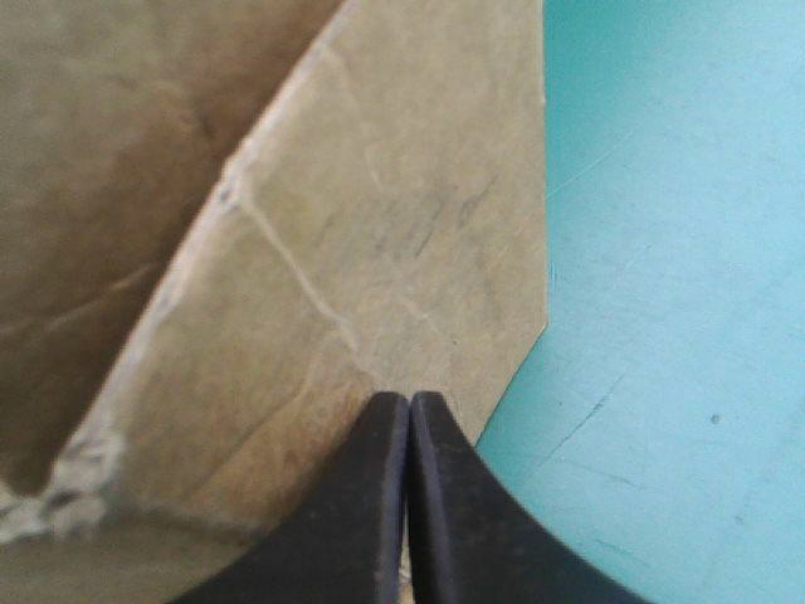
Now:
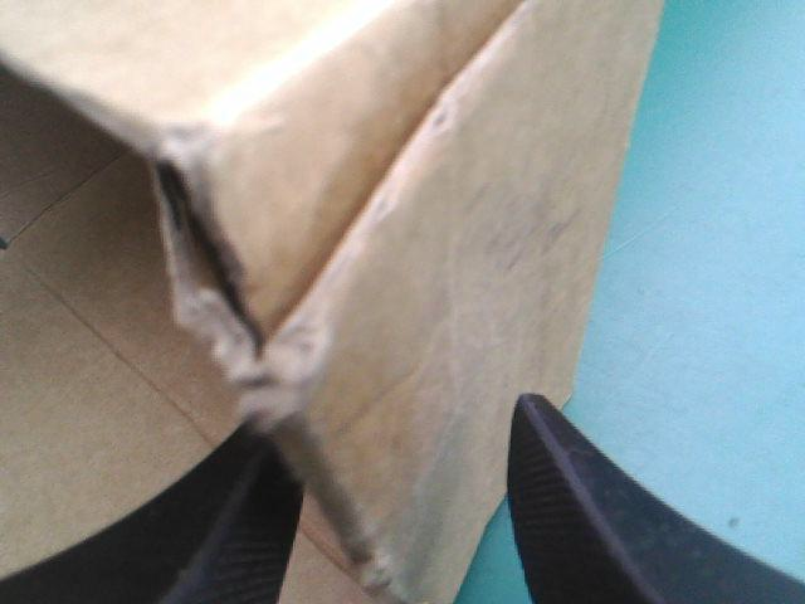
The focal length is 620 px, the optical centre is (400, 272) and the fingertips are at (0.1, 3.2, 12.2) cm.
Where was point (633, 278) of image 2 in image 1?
[606, 194]
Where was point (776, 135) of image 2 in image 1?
[744, 42]
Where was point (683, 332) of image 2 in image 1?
[659, 243]
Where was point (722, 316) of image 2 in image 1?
[696, 224]
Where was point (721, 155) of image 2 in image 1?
[686, 66]
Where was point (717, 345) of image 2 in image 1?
[692, 253]
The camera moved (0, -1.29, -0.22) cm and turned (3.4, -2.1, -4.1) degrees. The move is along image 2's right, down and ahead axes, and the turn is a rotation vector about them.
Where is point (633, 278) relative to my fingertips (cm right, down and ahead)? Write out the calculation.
In image 1: (606, 194)
Lens distortion: small
With the camera's turn undone = (606, 194) rotated by (-3.4, 2.1, 4.1) degrees = (634, 246)
Shift in y = 246 - 278 = -32 px
Pixels from centre = 246 - 272 = -26 px
Depth = (focal length × move down - pixels from centre × move ahead) / shift = (620 × (-1.29) - (-26) × (-0.22)) / (-32) = (-799.8 - 5.72) / (-32) = -805.52 / (-32) = 25.2 cm
Right of the camera = (x - centre x) × depth / focal length = (633 - 400) × 25.2 / 620 = 9.5 cm
Down from the camera = (y - centre y) × depth / focal length = (278 - 272) × 25.2 / 620 = 0.2 cm
Offset = (right, down, depth) - fingertips = (9.5, 0.2, 25.2) - (0.1, 3.2, 12.2) = (9.4, -3.0, 13.0) cm
Would the fingertips close on that exact spot? no
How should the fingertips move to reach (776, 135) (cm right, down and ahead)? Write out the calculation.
In image 1: (744, 42)
Lens distortion: small
With the camera's turn undone = (744, 42) rotated by (-3.4, 2.1, 4.1) degrees = (782, 104)
Shift in y = 104 - 135 = -31 px
Pixels from centre = 104 - 272 = -168 px
Depth = (focal length × move down - pixels from centre × move ahead) / shift = (620 × (-1.29) - (-168) × (-0.22)) / (-31) = (-799.8 - 36.96) / (-31) = -836.76 / (-31) = 27.0 cm
Right of the camera ≈ 16.2 cm
Down from the camera ≈ -5.9 cm
Offset = (right, down, depth) - fingertips = (16.2, -5.9, 27.0) - (0.1, 3.2, 12.2) = (16.1, -9.1, 14.8) cm
Would the fingertips close on that exact spot? no
